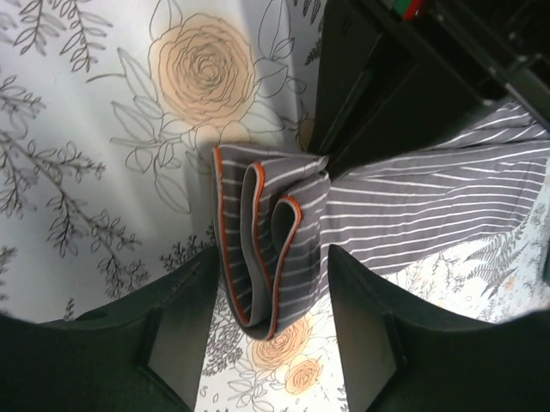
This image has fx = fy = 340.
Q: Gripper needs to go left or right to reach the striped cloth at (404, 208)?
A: Right
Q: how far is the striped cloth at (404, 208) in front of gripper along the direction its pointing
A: Approximately 4.4 cm
